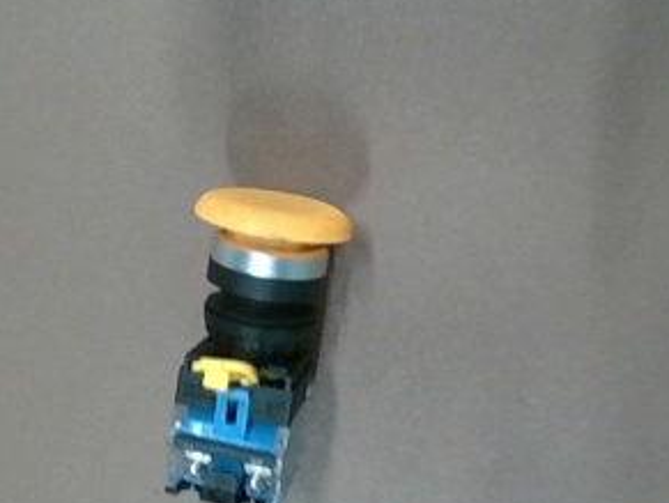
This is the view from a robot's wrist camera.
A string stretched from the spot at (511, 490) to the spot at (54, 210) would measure 14.8 cm.
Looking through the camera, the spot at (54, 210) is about 24.7 cm away.
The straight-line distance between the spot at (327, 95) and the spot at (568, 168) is 6.3 cm.
